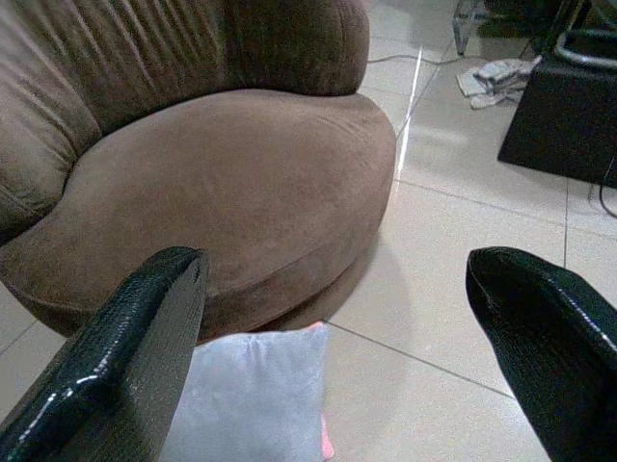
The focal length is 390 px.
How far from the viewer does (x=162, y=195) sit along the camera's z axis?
0.613 metres

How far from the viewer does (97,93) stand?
762mm

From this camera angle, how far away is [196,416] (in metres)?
0.471

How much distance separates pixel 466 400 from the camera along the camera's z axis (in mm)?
750

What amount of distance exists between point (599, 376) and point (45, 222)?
717 millimetres

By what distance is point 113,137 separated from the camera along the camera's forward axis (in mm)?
792

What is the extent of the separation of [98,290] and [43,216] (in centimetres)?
19.6

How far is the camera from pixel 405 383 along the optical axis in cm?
77.8

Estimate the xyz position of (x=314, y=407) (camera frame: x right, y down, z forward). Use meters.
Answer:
(0.011, 0.229, 0.497)

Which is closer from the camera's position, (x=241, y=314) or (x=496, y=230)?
(x=241, y=314)

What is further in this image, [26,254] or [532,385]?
[26,254]

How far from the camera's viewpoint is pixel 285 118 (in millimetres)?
759

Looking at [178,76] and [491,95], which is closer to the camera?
[178,76]

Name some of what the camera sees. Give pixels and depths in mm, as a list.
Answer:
- grey pillow (252, 390): 480 mm

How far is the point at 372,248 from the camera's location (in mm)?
1009

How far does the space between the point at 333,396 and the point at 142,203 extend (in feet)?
1.650

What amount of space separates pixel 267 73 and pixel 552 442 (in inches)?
35.29

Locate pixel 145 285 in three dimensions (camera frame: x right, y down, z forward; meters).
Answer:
(-0.030, 0.011, 0.073)
